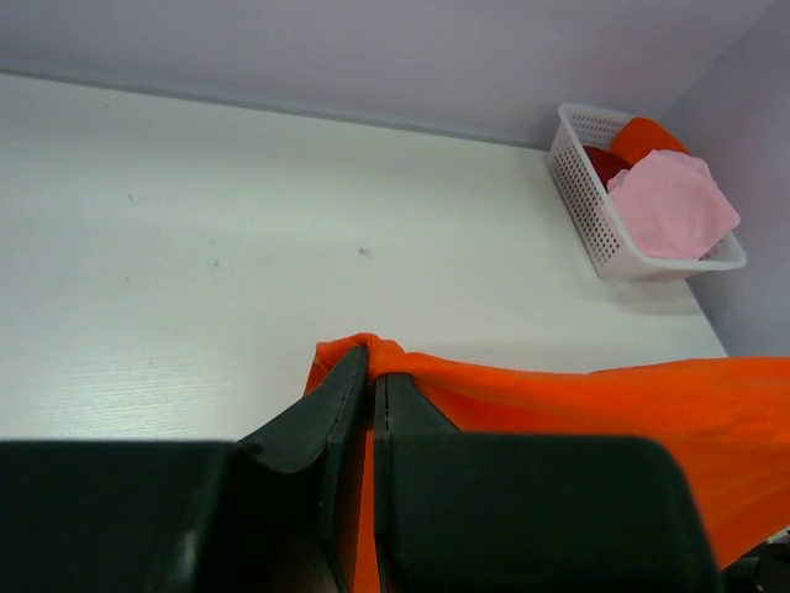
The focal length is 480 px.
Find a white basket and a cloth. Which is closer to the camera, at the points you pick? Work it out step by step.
White basket: at (590, 126), depth ≈ 89.0 cm
Cloth: at (673, 209), depth ≈ 75.9 cm
Depths: 75.9 < 89.0
Closer: cloth
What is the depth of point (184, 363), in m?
0.503
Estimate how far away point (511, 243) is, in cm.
76.6
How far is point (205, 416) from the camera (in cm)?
48.3
